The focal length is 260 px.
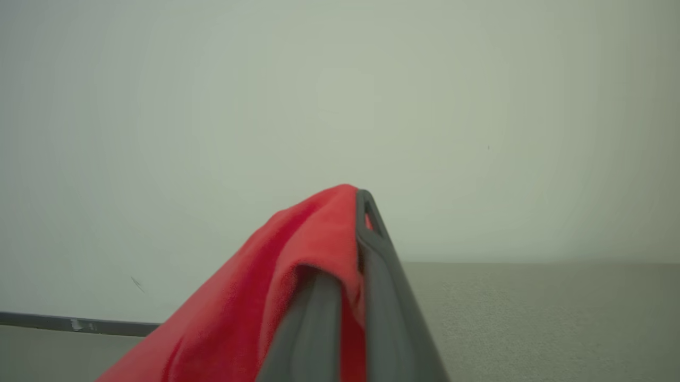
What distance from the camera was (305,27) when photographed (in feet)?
1.517

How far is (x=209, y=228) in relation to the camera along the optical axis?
23.60 inches

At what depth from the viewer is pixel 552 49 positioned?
0.478 metres

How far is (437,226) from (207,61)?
1.927 ft

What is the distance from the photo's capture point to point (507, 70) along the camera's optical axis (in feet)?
1.613

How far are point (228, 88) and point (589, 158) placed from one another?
769 mm

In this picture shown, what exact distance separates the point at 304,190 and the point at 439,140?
301mm

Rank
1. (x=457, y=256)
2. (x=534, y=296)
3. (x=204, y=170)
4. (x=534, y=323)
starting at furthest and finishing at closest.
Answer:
(x=457, y=256), (x=204, y=170), (x=534, y=296), (x=534, y=323)

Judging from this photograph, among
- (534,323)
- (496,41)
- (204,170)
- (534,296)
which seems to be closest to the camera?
(534,323)

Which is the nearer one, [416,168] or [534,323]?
[534,323]

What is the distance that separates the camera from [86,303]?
2.162ft

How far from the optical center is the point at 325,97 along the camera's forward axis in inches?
20.02

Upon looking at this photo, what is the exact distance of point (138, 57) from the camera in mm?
475

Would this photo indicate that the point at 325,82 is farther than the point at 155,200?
No

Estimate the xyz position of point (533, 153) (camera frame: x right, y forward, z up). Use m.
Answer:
(0.408, 0.550, 0.075)

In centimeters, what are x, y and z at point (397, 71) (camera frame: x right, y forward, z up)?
(10.5, 49.1, 22.0)

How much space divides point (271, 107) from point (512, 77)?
0.468 metres

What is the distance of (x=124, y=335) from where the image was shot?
66.2cm

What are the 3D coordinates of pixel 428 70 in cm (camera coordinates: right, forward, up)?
(16.4, 49.1, 22.1)

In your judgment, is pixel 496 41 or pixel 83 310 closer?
pixel 496 41

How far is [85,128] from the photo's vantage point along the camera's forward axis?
51.9 centimetres

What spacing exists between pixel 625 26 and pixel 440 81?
0.363 m

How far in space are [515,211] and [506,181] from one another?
0.081m
